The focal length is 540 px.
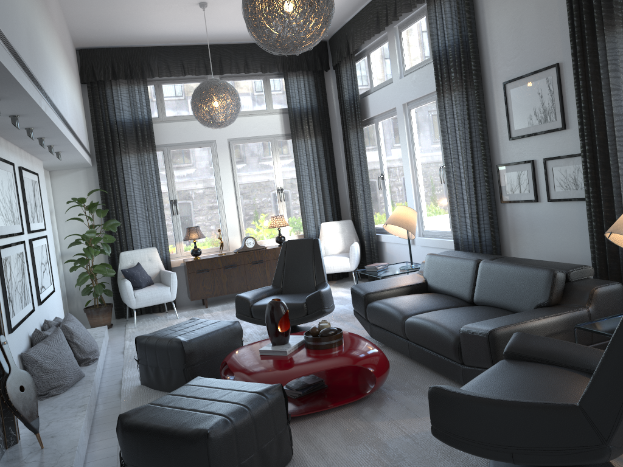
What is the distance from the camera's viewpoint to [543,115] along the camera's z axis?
155 inches

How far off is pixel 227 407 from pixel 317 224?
510 centimetres

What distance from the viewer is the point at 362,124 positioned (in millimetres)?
6764

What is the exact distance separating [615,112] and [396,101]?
2975 millimetres

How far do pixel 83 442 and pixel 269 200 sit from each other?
186 inches

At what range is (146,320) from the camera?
627cm

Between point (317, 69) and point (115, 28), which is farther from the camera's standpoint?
point (317, 69)

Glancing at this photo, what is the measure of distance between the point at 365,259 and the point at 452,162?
8.36 ft

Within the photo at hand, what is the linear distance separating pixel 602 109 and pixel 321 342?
227cm

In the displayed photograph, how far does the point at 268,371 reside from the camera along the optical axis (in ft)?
9.82

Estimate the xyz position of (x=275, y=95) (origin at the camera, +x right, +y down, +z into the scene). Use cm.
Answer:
(-49, -158, 735)

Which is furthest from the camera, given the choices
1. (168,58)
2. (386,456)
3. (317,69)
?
(317,69)

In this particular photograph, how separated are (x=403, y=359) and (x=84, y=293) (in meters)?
3.90

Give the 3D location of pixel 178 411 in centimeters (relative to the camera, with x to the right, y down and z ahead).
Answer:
(-58, 87, 234)

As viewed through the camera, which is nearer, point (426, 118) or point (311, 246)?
point (311, 246)

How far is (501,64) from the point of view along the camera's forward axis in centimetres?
433

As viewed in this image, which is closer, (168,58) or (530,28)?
(530,28)

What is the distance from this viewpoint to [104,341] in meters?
4.94

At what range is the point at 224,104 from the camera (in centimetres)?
539

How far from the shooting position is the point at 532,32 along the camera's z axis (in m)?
3.97

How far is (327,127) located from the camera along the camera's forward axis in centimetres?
745

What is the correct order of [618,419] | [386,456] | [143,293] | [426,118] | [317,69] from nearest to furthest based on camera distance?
[618,419] < [386,456] < [426,118] < [143,293] < [317,69]

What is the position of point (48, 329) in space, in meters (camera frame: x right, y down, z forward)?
(-2.04, 0.91, 4.19)
